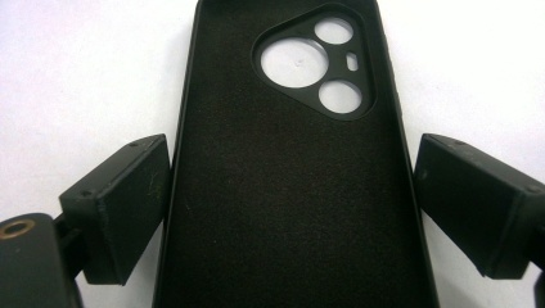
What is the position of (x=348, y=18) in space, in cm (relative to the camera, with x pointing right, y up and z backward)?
(3.6, 6.3, -13.0)

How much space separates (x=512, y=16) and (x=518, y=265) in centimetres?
13.4

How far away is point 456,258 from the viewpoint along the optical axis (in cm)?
8.8

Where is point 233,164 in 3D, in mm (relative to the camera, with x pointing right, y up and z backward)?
(-13, -4, -92)

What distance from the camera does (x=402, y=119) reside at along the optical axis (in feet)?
0.361

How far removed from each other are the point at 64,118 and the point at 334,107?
0.352 ft

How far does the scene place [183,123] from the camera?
0.322 ft

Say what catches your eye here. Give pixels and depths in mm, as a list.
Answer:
- case (289, 193): 89 mm

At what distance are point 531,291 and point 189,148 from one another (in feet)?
0.361

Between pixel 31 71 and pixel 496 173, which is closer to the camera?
pixel 496 173

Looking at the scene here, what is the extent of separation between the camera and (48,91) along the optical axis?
11.7 centimetres

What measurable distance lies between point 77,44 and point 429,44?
0.162m

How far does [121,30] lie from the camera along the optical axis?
0.431 feet

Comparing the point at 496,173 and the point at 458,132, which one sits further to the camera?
the point at 458,132

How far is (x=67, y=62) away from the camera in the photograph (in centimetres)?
12.3

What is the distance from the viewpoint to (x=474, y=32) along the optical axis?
0.131 m

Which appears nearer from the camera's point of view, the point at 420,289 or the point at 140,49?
the point at 420,289

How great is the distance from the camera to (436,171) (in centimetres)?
7.8
